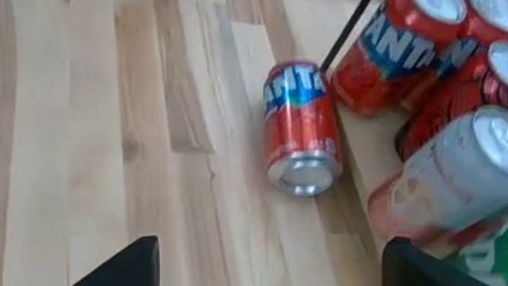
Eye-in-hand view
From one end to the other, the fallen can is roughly thirteen centimetres.
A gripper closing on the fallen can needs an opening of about seven centimetres.
